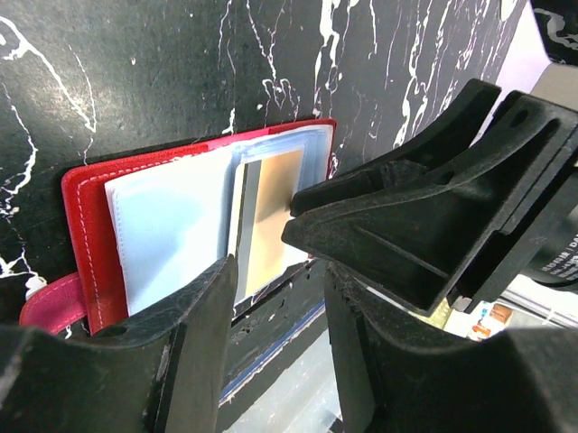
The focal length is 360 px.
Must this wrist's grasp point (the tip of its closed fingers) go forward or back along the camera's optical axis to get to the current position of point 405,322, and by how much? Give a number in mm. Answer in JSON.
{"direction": "back", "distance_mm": 69}

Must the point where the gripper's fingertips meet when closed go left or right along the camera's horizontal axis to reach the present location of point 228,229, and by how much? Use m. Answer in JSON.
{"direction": "left", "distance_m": 0.025}

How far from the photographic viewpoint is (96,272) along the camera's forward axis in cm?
13.2

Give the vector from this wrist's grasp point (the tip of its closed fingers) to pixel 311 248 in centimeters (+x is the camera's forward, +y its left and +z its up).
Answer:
(3.1, -1.6, 0.4)

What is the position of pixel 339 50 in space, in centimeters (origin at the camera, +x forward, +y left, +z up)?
(20.6, -3.3, 9.8)

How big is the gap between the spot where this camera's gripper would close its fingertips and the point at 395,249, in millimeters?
57

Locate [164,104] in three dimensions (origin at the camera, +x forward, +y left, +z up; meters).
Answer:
(0.133, 0.044, 0.043)

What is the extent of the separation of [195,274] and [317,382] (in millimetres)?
364

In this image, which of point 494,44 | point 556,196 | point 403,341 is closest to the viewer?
point 403,341

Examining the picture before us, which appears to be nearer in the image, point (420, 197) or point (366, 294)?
point (366, 294)

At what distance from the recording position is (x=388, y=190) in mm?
159

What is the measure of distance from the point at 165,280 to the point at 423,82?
0.296 meters

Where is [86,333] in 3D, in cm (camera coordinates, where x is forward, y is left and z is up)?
(14.5, 8.1, -4.7)

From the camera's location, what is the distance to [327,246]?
178 mm

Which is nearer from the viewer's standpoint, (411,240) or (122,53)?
(122,53)

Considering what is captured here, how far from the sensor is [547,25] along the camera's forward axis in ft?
0.527

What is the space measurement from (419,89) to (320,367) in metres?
0.344

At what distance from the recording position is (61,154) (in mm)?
112

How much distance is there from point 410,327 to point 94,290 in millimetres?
116

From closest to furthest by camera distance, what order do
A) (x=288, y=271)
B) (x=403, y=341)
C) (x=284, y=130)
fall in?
(x=403, y=341)
(x=284, y=130)
(x=288, y=271)

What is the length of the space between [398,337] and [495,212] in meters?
0.099

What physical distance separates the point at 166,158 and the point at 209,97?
0.032m

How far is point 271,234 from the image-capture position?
20.9 cm

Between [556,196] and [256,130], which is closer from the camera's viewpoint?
[556,196]

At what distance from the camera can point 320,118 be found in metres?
0.216

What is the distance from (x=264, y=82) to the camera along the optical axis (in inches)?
6.64

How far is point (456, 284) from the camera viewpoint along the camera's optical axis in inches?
6.58
